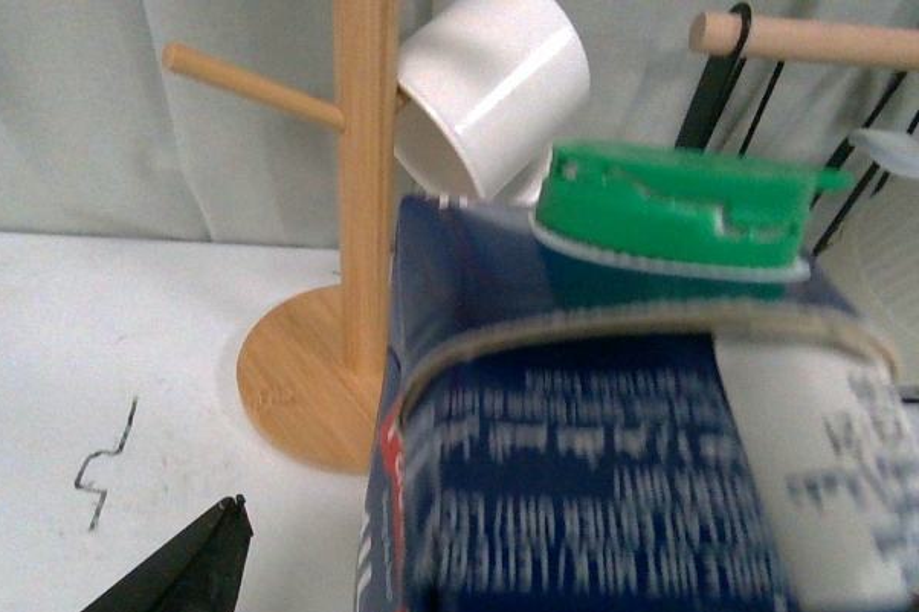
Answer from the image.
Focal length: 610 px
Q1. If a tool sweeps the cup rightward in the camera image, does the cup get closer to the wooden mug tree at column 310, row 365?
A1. no

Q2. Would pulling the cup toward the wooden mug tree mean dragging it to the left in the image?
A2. yes

